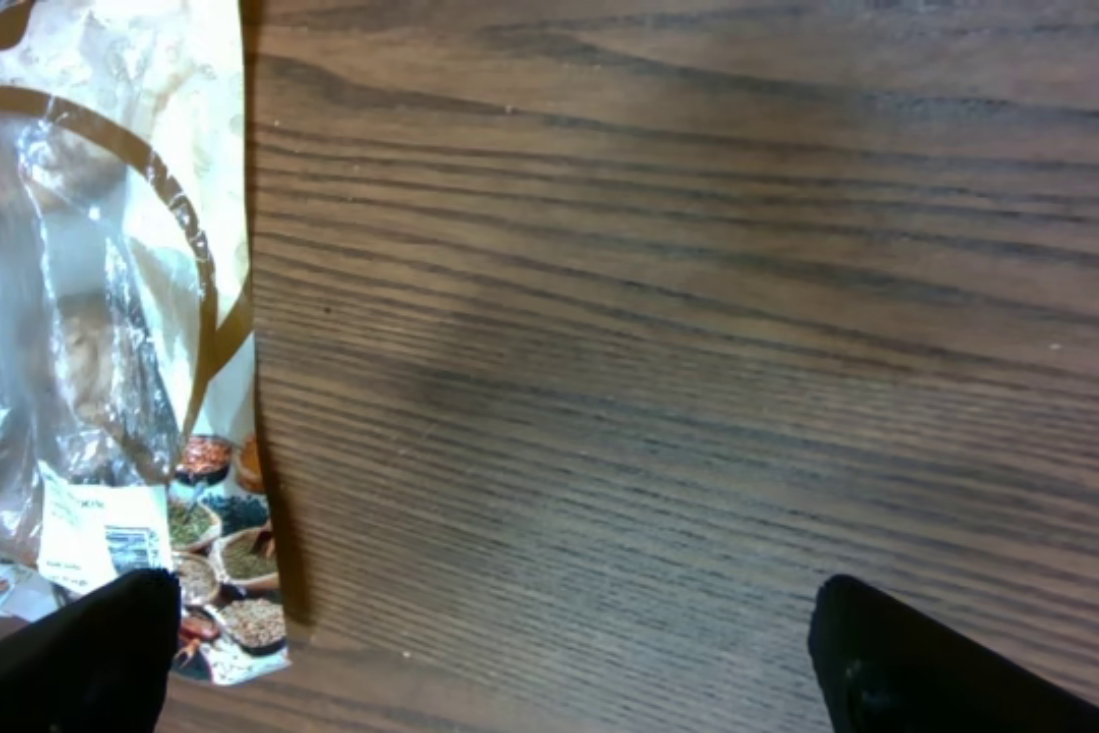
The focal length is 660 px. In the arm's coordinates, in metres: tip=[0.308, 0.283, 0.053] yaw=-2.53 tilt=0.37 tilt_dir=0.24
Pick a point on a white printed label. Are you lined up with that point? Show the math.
White printed label: at (104, 520)
Where the gripper would land: (589, 444)
Offset right in the picture: about -0.124 m
Offset up in the picture: about -0.030 m
Picture right, in the arm's axes = (cos(yaw), sin(yaw)) = (cos(-2.53), sin(-2.53)) = (-0.819, -0.574)
Picture up, in the arm's axes = (-sin(yaw), cos(yaw)) = (0.574, -0.819)
Move = offset right * picture right + offset up * picture up = -0.124 * (-0.819, -0.574) + (-0.030) * (0.574, -0.819) = (0.084, 0.096) m
Target = tip + move = (0.308, 0.283) + (0.084, 0.096) = (0.392, 0.379) m
Distance to move = sqrt(0.084^2 + 0.096^2) = 0.128 m
Lined up (within 0.02 m)? 0.128 >= 0.02, so no
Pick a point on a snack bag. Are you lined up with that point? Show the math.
Snack bag: at (49, 108)
Where the gripper would land: (589, 444)
Offset right in the picture: about -0.124 m
Offset up in the picture: about 0.072 m
Picture right, in the arm's axes = (cos(yaw), sin(yaw)) = (cos(-2.53), sin(-2.53)) = (-0.819, -0.574)
Picture up, in the arm's axes = (-sin(yaw), cos(yaw)) = (0.574, -0.819)
Move = offset right * picture right + offset up * picture up = -0.124 * (-0.819, -0.574) + 0.072 * (0.574, -0.819) = (0.143, 0.012) m
Target = tip + move = (0.308, 0.283) + (0.143, 0.012) = (0.451, 0.295) m
Distance to move = sqrt(0.143^2 + 0.012^2) = 0.144 m
Lined up (within 0.02 m)? 0.144 >= 0.02, so no
